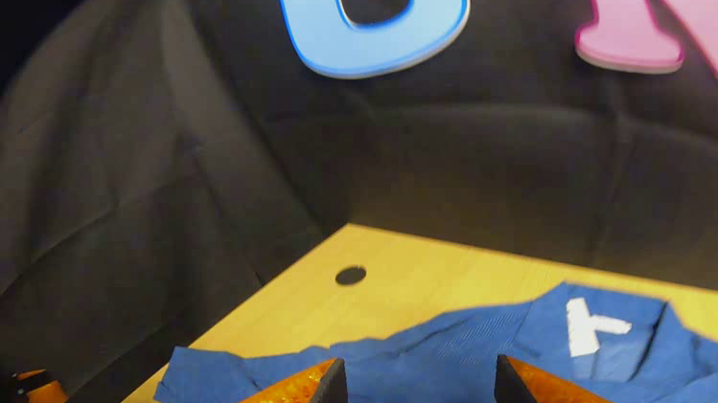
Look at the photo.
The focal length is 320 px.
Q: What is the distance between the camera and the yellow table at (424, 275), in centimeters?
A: 45 centimeters
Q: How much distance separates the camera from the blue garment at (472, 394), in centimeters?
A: 22 centimeters
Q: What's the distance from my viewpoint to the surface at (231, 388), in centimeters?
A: 32 centimeters
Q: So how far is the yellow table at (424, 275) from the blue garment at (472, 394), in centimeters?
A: 24 centimeters
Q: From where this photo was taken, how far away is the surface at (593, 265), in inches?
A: 13 inches
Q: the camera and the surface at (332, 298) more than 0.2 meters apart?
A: yes
